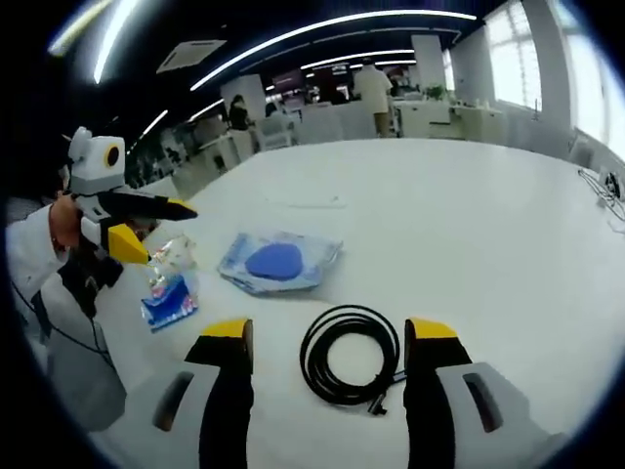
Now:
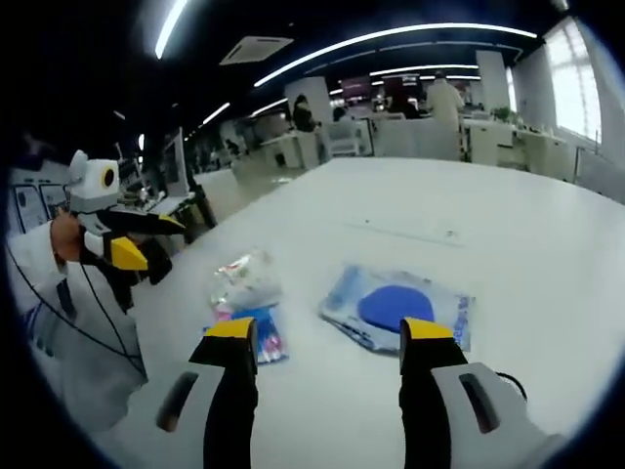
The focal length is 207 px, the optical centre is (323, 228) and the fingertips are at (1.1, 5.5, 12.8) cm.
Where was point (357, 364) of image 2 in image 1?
[244, 307]
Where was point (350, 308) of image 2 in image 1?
[240, 266]
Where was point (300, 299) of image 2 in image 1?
[208, 266]
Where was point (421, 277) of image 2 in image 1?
[297, 235]
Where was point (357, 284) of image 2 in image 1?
[246, 247]
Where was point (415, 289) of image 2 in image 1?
[291, 244]
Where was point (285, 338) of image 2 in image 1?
[196, 296]
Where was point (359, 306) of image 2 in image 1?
[247, 263]
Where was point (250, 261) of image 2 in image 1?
[173, 243]
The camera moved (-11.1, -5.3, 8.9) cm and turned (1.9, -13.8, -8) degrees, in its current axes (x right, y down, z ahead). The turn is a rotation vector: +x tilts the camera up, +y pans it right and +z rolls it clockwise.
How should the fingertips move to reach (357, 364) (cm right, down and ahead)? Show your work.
Match in image 1: (244, 307)
Lens distortion: too large to triangulate
Estimated depth ≈ 21.3 cm
Right of the camera ≈ 4.3 cm
Down from the camera ≈ 16.9 cm
Offset = (right, down, depth) - fingertips = (4.3, 16.9, 21.3) - (1.1, 5.5, 12.8) = (3.2, 11.4, 8.5) cm
Between the fingers? no
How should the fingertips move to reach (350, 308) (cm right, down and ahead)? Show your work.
Match in image 1: (240, 266)
Lens distortion: too large to triangulate
Estimated depth ≈ 28.6 cm
Right of the camera ≈ 3.9 cm
Down from the camera ≈ 11.7 cm
Offset = (right, down, depth) - fingertips = (3.9, 11.7, 28.6) - (1.1, 5.5, 12.8) = (2.8, 6.2, 15.8) cm
Between the fingers? no
